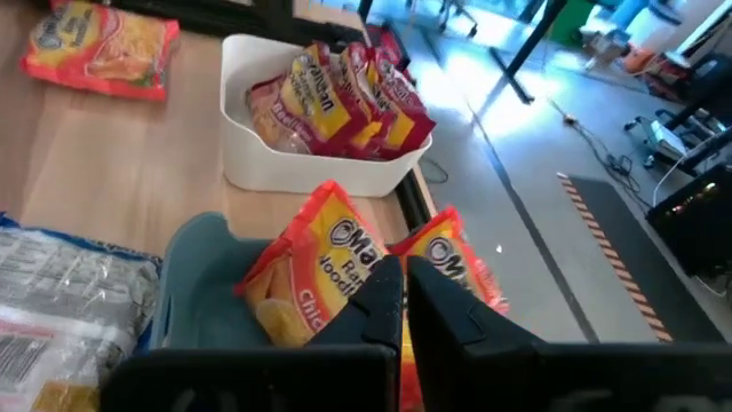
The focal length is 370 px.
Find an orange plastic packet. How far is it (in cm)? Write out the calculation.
Position in the image: (311, 269)
Endpoints: (263, 326), (357, 214)
Span in the image = √((357 - 263)² + (326 - 214)²) = 146 px
Actual span ≈ 10.0 cm
Depth = focal length · actual span / span in the image = 370 · 10.0 / 146 = 25.3 cm
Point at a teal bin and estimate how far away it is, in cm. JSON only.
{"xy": [204, 319], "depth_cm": 26.1}
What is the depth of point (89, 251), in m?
0.239
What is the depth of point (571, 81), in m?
3.523
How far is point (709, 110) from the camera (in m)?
3.091
